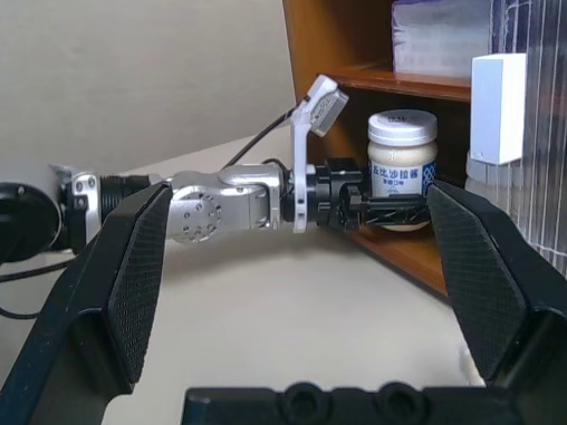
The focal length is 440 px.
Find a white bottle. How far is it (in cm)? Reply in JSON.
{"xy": [401, 135], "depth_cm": 34.7}
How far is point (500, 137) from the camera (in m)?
0.240
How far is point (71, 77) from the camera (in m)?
0.888
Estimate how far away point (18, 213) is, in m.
0.287
